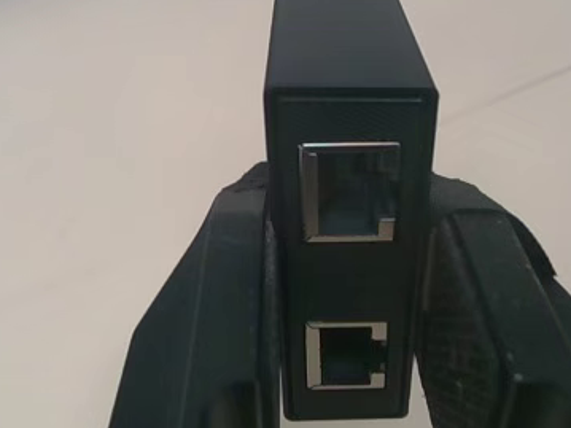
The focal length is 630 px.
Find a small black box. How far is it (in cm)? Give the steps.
Pixel: (349, 93)
Edge pixels: (271, 195), (427, 195)
Apparent size = 427 − 271 = 156 px
Physical size ≈ 1.8 cm
Depth = focal length × physical size ÷ apparent size = 630 × 1.8 ÷ 156 = 7.3 cm
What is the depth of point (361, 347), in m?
0.08
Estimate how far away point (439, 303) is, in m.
0.07
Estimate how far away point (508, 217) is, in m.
0.07
